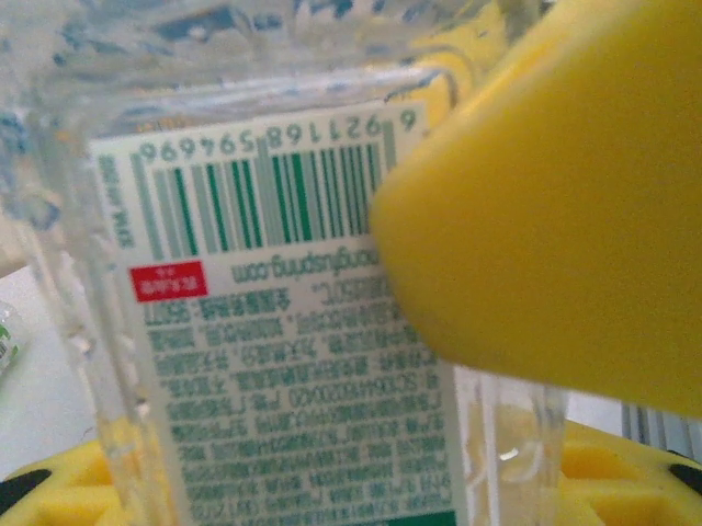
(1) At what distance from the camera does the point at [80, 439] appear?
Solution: I'd say 0.374 metres.
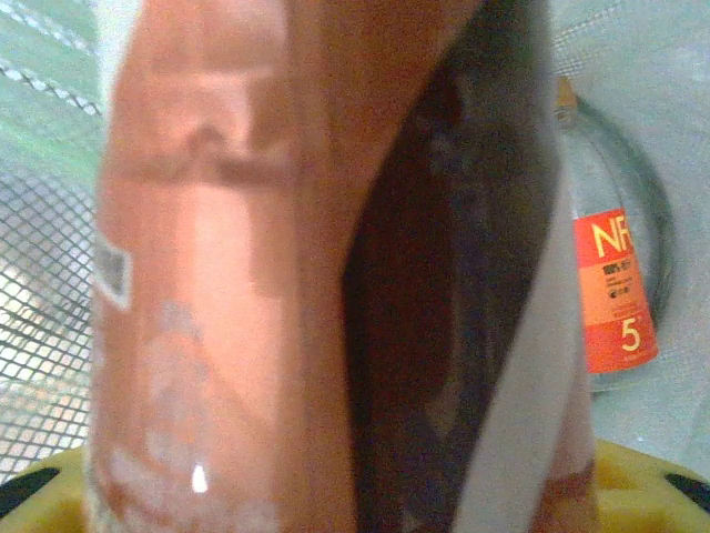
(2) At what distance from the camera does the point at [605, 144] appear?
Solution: I'd say 0.230 metres.
